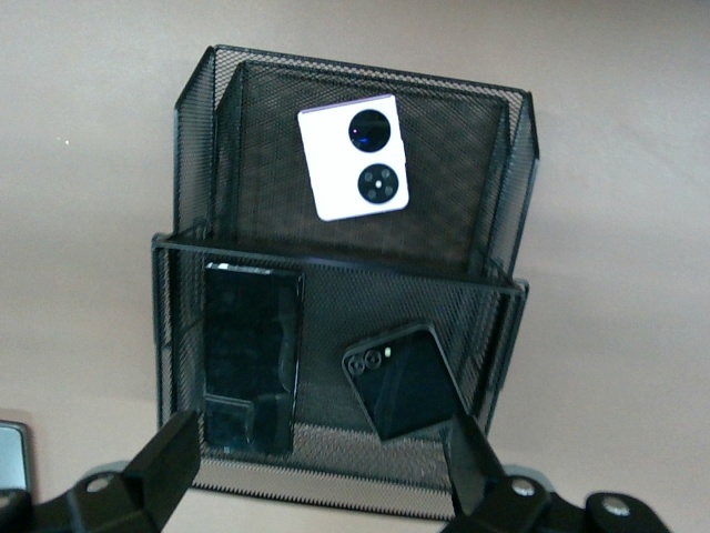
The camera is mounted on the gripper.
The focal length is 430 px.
Query: What is the forward (approach-axis) distance from the jaw tips to the phone at (397, 372)?
Result: 14.7cm
Query: Would lining up on the phone at (397, 372) mean heading right?
Result: yes
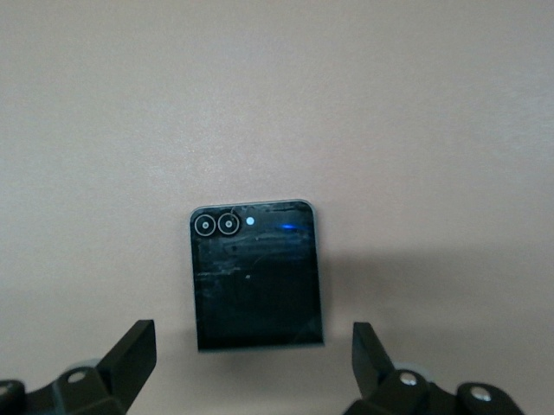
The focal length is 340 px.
Query: What is the forward (approach-axis) distance from the jaw tips to the phone at (254, 250)?
Result: 3.3cm
